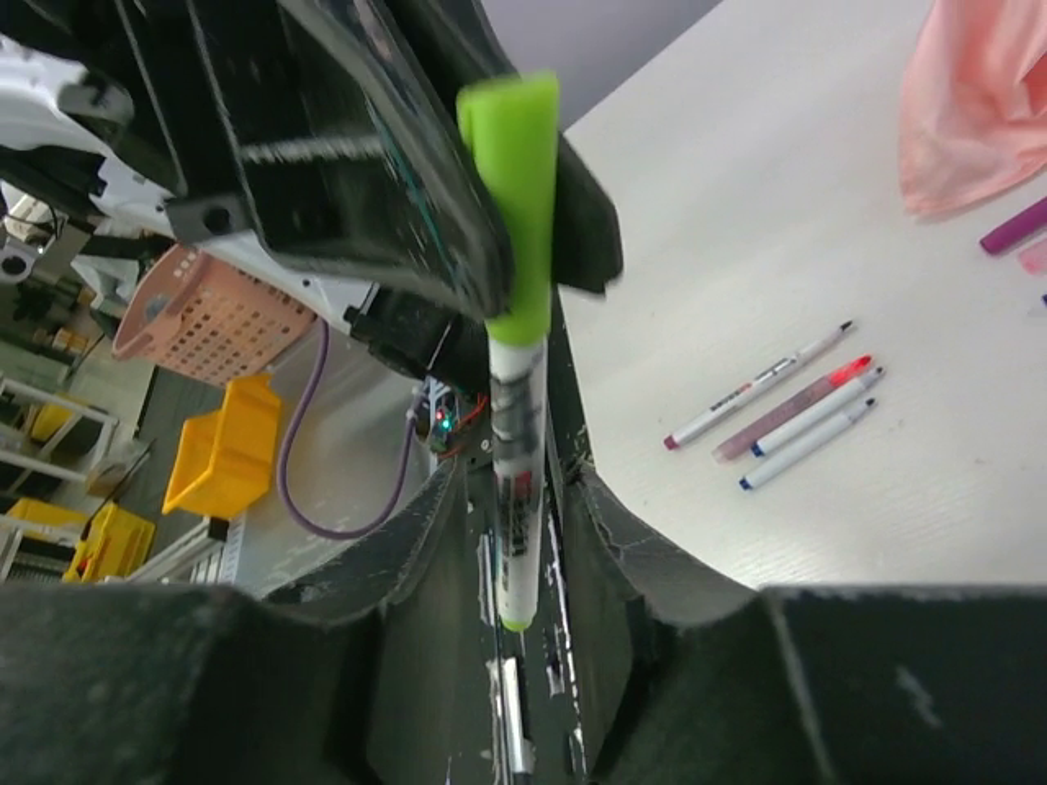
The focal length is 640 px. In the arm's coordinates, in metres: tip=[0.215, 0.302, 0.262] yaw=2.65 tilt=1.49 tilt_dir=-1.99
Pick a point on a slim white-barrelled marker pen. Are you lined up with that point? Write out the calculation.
Slim white-barrelled marker pen: at (517, 417)
Where the gripper would land if lowered straight down: (842, 643)
Offset right in the image ≈ 0.024 m (as if seen from straight overhead; perspective puts the point's pixel left of the landing spot)
Offset up in the image ≈ -0.010 m (as if seen from straight overhead; perspective puts the point's pixel above the landing spot)
Image right, in the arm's axes = (cos(yaw), sin(yaw)) = (cos(2.65), sin(2.65)) = (-0.882, 0.472)
Image up, in the arm's axes = (-sin(yaw), cos(yaw)) = (-0.472, -0.882)
Move = offset right * image right + offset up * image up = 0.024 * (-0.882, 0.472) + (-0.010) * (-0.472, -0.882) = (-0.016, 0.020) m
Target = tip + move = (0.215, 0.302) + (-0.016, 0.020) = (0.199, 0.322) m
Distance to move = sqrt((-0.016)^2 + 0.020^2) = 0.026 m
Lined up (within 0.02 m)? 0.026 >= 0.02, so no
